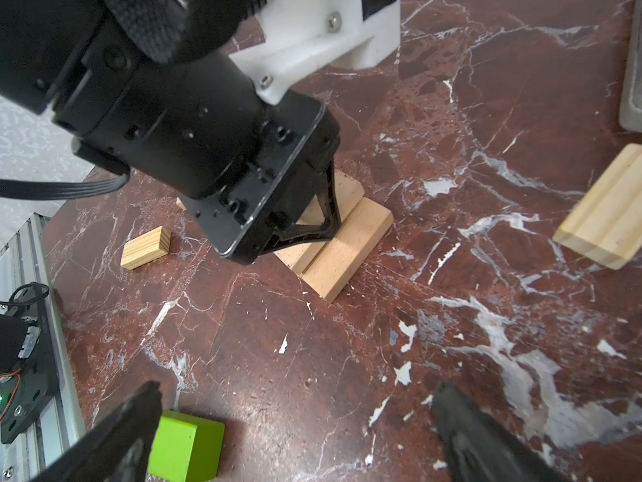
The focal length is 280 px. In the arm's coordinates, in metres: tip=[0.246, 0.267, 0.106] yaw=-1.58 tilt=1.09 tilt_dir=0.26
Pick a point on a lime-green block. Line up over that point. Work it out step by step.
Lime-green block: pixel (187, 445)
Where the gripper would land: (364, 405)
Error right in the image ~ -0.108 m
Error up in the image ~ -0.018 m
Image right, in the arm's axes = (cos(yaw), sin(yaw)) = (cos(-1.58), sin(-1.58)) = (-0.009, -1.000)
Image up, in the arm's axes = (-sin(yaw), cos(yaw)) = (1.000, -0.009)
Move = error right * image right + error up * image up = -0.108 * (-0.009, -1.000) + (-0.018) * (1.000, -0.009) = (-0.017, 0.108) m
New position = tip + move = (0.246, 0.267) + (-0.017, 0.108) = (0.229, 0.375) m
Length of the move = sqrt((-0.017)**2 + 0.108**2) = 0.109 m
Already lined up (within 0.02 m)? 0.109 >= 0.02, so no
